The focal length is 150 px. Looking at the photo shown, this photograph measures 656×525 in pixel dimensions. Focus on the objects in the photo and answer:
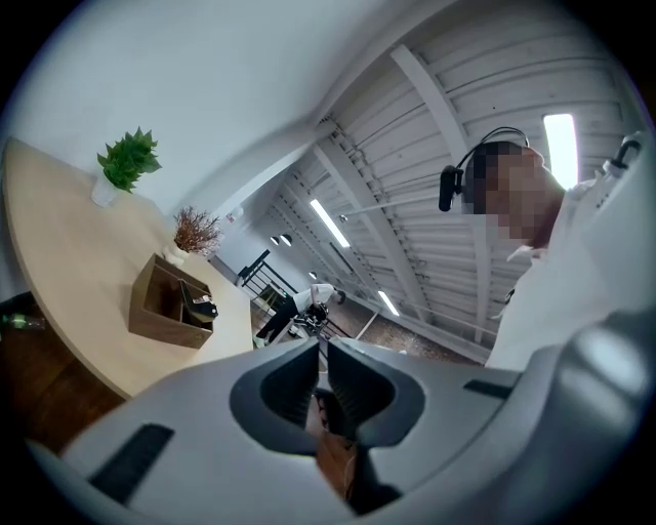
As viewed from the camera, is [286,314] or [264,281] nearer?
[286,314]

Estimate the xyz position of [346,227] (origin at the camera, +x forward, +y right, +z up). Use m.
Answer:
(3.884, 0.521, 0.898)

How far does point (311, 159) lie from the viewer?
2.751 meters

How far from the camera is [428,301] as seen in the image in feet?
12.114

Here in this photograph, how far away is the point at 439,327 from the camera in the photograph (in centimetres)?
390.5

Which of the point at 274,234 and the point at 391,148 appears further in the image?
the point at 274,234

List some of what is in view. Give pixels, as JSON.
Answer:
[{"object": "box", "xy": [163, 308]}]

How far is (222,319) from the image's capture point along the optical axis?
1.819 feet

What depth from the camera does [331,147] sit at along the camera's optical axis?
2013mm

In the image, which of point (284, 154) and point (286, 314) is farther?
point (286, 314)

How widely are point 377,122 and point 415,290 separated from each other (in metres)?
3.448

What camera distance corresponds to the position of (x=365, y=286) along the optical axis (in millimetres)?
4853

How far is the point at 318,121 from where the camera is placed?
1503mm

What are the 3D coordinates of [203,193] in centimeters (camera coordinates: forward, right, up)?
(122.0, -121.4, 68.1)

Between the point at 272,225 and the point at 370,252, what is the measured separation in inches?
125.85

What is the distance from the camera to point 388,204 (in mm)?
1870

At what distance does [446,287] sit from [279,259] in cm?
453.4

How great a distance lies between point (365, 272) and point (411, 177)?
3.289 m
